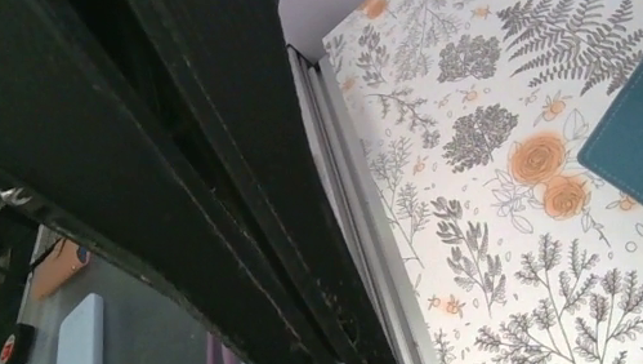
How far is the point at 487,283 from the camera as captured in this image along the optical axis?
1.154 feet

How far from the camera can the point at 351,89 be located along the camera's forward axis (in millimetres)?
579

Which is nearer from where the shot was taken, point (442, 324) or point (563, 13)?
point (442, 324)

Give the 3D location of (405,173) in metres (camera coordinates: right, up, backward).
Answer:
(0.070, 0.007, -0.459)

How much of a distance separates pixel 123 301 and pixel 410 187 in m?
0.392

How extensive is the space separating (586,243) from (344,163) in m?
0.250

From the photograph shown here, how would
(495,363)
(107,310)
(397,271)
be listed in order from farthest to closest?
(107,310) → (397,271) → (495,363)

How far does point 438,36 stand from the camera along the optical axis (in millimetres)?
525

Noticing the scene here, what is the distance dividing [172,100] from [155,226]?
1.5 centimetres

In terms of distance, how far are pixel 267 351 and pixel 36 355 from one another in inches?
31.08

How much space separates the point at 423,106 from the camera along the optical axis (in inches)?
19.22

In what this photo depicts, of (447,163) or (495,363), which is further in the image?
(447,163)

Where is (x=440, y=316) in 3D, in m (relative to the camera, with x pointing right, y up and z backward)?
(0.080, -0.091, -0.363)

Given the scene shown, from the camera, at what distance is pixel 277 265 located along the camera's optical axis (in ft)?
0.230

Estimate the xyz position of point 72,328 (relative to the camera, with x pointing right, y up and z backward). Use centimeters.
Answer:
(-29.7, -17.6, -66.8)

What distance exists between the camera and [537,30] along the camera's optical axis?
0.441 m

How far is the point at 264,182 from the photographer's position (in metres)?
0.068

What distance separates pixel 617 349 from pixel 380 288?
0.572ft

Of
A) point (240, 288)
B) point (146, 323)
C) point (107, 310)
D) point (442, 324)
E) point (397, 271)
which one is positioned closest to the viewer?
point (240, 288)

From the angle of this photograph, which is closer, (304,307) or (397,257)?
(304,307)

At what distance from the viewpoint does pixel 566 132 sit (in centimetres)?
37.2

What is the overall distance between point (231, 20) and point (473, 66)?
43.5 centimetres

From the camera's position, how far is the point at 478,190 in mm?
398
